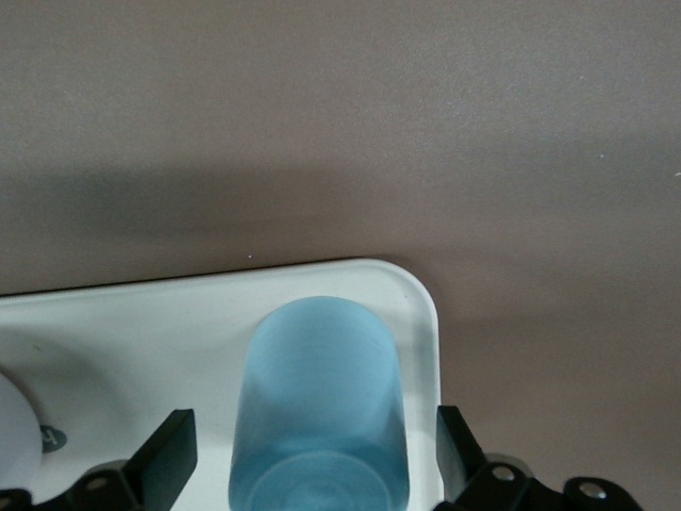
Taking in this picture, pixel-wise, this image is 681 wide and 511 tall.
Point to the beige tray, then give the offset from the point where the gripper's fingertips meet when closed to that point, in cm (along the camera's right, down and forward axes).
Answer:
(128,331), offset (-9.3, -2.8, 3.3)

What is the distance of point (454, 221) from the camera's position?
194 millimetres

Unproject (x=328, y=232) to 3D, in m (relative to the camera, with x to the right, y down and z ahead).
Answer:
(-0.007, -0.013, 0.192)

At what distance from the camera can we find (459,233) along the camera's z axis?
0.196 m

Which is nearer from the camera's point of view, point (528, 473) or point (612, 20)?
point (528, 473)

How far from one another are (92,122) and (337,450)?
165 millimetres

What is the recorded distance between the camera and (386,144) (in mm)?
183

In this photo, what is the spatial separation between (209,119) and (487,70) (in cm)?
12.2

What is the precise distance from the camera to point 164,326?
0.649 ft

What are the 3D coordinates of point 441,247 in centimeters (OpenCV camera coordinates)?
(4.6, -0.6, 19.7)

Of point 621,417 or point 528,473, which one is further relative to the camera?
point 621,417

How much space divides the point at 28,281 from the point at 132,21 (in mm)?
125

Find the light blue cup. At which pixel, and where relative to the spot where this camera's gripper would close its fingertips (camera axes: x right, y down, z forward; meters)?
[319,404], offset (0.003, -0.016, -0.033)

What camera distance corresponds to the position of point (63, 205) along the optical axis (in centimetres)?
18.2

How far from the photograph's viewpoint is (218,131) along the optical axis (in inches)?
7.00

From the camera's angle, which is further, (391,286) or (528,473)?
(391,286)

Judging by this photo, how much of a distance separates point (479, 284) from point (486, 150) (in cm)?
6.4

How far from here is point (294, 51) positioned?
172mm

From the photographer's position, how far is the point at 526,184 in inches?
7.54
